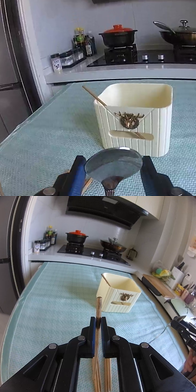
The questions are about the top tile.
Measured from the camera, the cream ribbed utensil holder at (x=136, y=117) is 12.0 inches away.
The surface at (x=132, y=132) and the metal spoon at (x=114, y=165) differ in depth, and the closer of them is the metal spoon at (x=114, y=165).
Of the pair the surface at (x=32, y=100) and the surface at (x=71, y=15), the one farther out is the surface at (x=71, y=15).
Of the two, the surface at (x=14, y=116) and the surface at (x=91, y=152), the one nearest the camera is the surface at (x=91, y=152).
